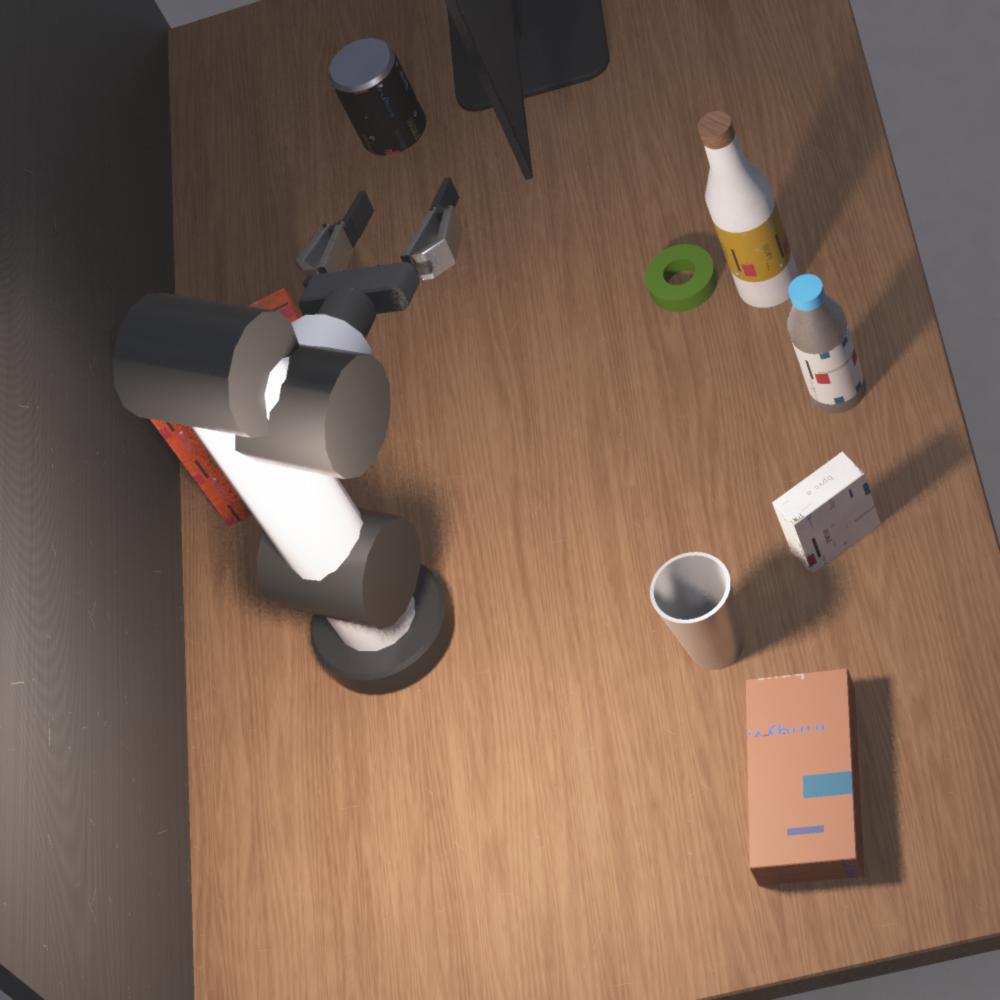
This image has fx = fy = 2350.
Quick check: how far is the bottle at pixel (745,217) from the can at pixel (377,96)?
Around 1.6 ft, point to point.
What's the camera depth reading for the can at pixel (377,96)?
It's roughly 8.0 ft from the lens.
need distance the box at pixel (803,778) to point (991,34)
6.2 ft or so.
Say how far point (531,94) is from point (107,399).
Close to 1.9 ft.
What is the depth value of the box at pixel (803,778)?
The depth is 6.3 ft.
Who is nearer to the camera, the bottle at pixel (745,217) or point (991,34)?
The bottle at pixel (745,217) is in front.
